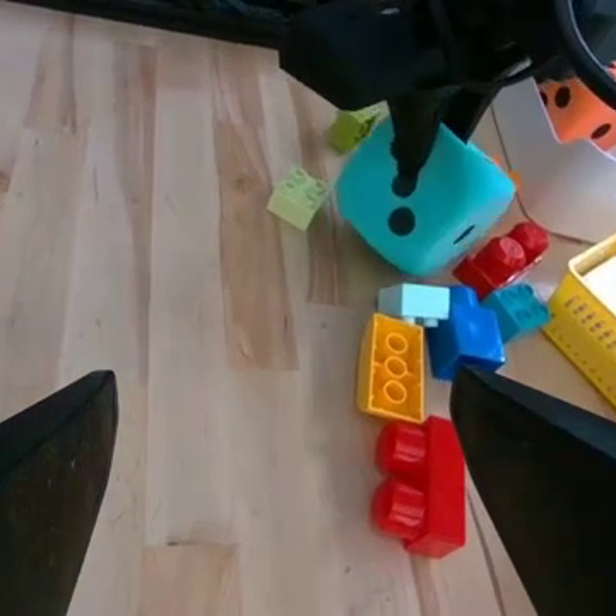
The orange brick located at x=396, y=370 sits 9 inches from the gripper's fingertips.
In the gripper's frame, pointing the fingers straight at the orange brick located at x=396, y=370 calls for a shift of 3 inches to the right and 4 inches down.
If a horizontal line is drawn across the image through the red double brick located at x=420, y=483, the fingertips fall above it.
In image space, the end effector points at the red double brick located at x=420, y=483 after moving down.
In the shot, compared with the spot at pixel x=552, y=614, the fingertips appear higher.
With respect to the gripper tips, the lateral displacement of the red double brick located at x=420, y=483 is 3 inches to the right.
